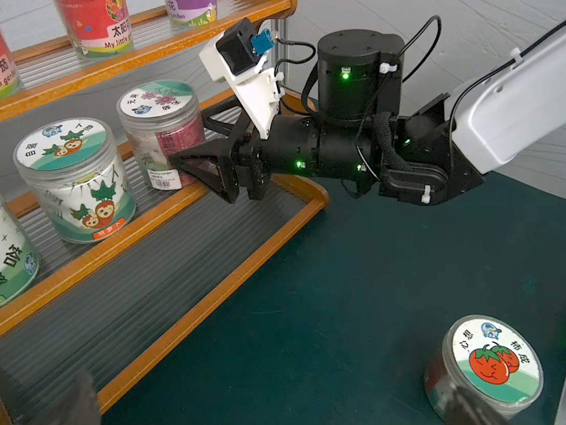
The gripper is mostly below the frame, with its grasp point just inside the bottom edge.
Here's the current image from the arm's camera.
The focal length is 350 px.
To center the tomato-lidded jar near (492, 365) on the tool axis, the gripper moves 8.1 in to the right and 7.2 in down.
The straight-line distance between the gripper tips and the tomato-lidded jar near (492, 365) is 12.7 in.
